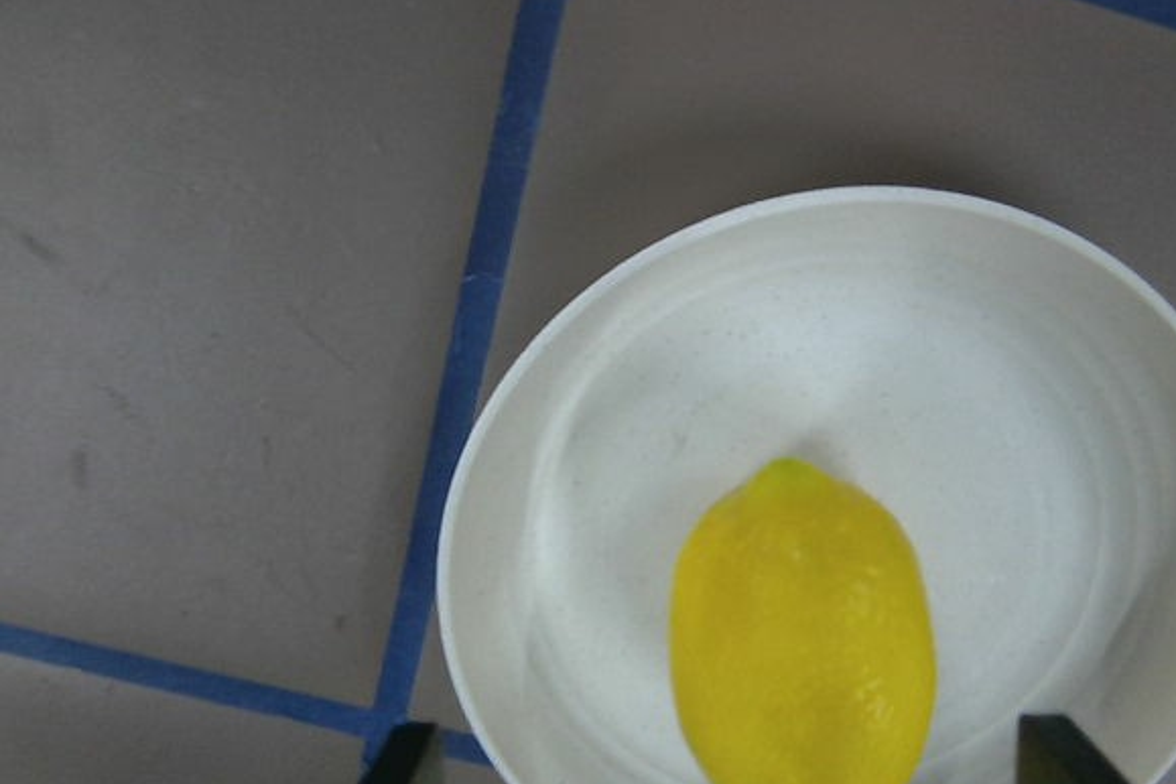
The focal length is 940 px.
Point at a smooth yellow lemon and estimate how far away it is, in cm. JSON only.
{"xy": [803, 644], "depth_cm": 19.2}
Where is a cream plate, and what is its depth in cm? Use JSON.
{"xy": [608, 525], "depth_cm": 24.9}
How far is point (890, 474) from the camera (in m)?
0.24
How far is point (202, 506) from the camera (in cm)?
25.2
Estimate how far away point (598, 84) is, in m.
0.22
